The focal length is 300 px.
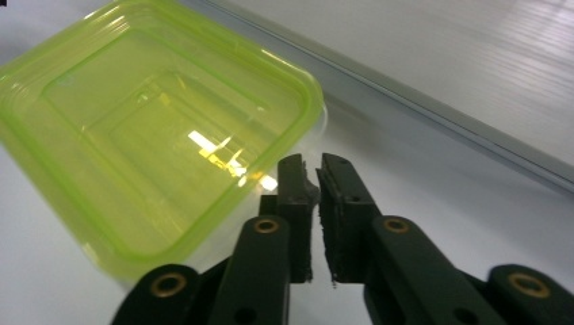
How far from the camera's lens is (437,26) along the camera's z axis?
19.1 cm

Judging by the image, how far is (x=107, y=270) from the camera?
138mm

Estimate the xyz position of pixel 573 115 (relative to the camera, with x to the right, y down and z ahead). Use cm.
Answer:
(14.8, -2.4, 15.1)

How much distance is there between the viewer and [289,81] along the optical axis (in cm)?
19.3

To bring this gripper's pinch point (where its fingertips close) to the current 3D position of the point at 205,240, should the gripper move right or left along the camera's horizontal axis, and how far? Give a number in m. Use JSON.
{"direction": "left", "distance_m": 0.048}

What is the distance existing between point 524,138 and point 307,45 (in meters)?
0.136

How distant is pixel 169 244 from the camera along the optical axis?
0.144 meters

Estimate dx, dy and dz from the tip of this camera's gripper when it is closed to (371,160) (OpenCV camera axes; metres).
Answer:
(0.039, -0.007, 0.052)

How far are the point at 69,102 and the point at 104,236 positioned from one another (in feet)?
0.364

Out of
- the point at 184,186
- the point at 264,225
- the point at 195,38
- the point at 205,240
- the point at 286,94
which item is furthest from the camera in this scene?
the point at 195,38

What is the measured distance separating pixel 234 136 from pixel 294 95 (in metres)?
0.047

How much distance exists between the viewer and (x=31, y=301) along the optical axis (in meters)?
0.144

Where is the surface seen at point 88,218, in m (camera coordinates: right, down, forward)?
(-0.106, 0.030, 0.157)

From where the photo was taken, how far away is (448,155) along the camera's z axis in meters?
0.162

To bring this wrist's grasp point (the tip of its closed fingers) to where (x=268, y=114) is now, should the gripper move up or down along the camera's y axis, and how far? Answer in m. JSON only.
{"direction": "up", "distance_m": 0.036}

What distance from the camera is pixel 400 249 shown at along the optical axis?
6.1 centimetres

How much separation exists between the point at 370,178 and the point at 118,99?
0.173 m

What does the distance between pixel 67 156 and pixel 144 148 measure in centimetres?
4.9

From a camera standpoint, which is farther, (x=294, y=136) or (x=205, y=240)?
(x=294, y=136)

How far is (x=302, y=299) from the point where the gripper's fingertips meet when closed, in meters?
0.060

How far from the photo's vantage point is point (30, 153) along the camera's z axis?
0.180 meters

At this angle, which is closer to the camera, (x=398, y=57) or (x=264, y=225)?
(x=264, y=225)

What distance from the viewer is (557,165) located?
0.463ft

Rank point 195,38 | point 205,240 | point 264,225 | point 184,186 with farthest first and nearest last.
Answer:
point 195,38 > point 184,186 > point 205,240 > point 264,225

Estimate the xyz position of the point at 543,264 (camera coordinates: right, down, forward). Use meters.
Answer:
(0.116, 0.046, 0.132)

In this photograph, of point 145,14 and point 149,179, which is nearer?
point 149,179

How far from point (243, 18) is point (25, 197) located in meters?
0.186
